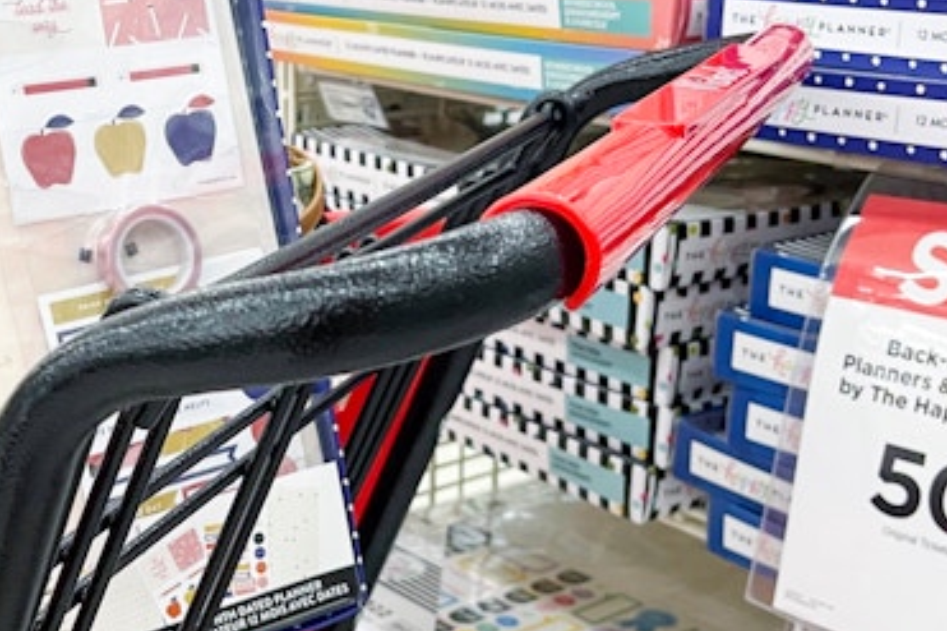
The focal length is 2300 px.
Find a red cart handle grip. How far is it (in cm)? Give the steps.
Pixel: (659, 154)
Opposite edges: (565, 236), (802, 34)
Apparent span = sqrt((802 - 565)^2 + (236 - 34)^2) = 311 px
True span: about 11.7 cm
Distance = focal length * true span / apparent span = 2300 * 11.7 / 311 = 86.5 cm
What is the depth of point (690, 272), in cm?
132.9
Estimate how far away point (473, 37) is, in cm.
140.3
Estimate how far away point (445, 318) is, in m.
0.754
